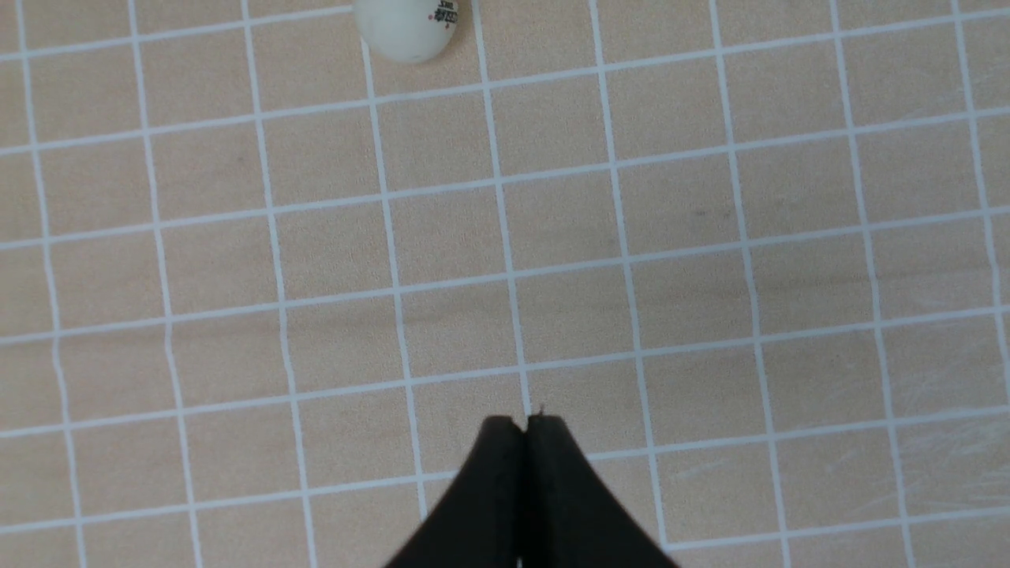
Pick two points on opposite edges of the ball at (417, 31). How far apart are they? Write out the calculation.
Physical size: about 3.6 cm
Edges: (359, 31), (454, 31)
Apparent size = 454 - 359 = 95 px
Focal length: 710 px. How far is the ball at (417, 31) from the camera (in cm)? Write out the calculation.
Depth = focal length * physical size / apparent size = 710 * 3.6 / 95 = 26.9 cm
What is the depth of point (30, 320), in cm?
29.9
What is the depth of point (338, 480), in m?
0.294
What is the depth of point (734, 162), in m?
0.291
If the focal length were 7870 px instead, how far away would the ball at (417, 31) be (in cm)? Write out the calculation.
Depth = focal length * physical size / apparent size = 7870 * 3.6 / 95 = 298.2 cm
